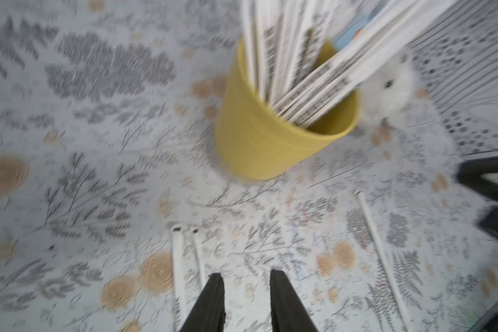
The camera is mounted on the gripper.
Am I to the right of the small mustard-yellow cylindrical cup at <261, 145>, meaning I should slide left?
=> nope
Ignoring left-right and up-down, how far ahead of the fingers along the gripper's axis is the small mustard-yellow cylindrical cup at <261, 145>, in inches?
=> ~3.6 inches
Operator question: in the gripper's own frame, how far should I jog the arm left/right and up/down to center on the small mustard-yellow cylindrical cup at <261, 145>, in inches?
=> right: 0.6 inches / up: 1.2 inches
